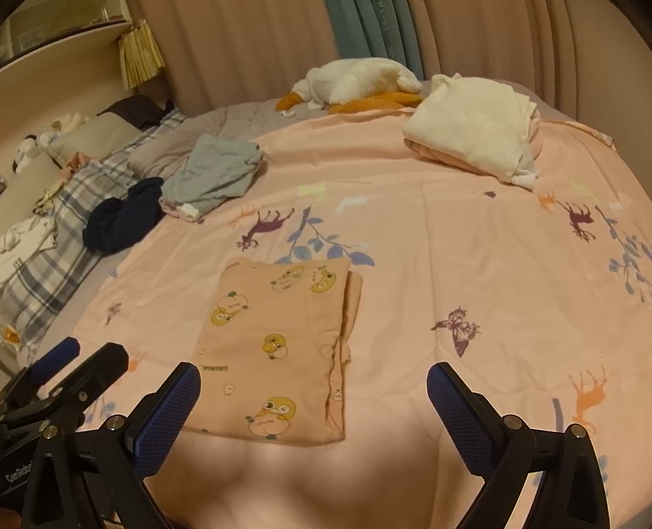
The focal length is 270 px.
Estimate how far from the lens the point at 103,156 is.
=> The point at 103,156 sits about 80.4 centimeters away.
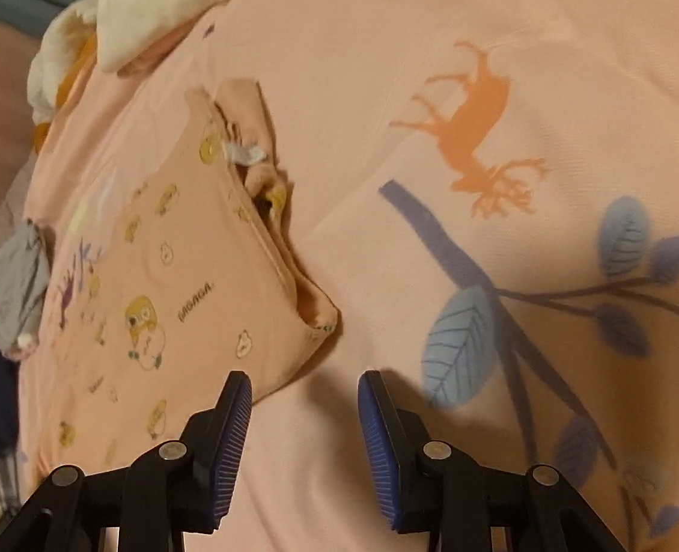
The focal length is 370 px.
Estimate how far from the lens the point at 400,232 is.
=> The point at 400,232 sits about 14.2 centimeters away.
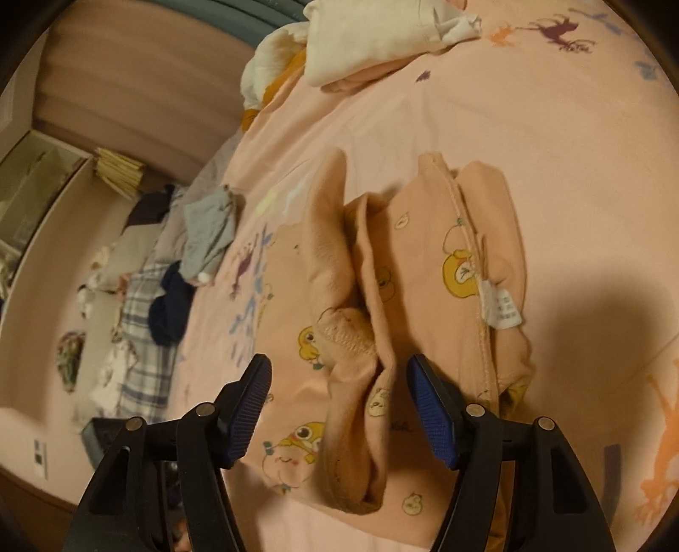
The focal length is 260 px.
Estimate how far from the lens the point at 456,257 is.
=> The point at 456,257 sits about 10.9 centimeters away.
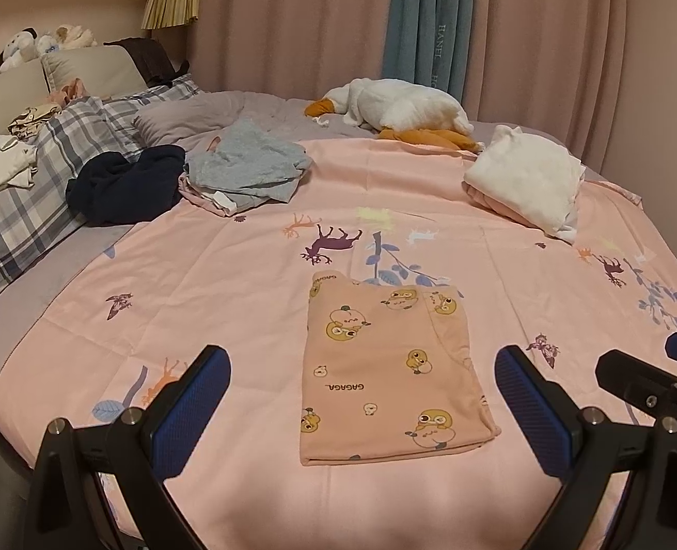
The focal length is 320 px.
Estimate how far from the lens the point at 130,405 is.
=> The point at 130,405 sits about 26.2 centimeters away.
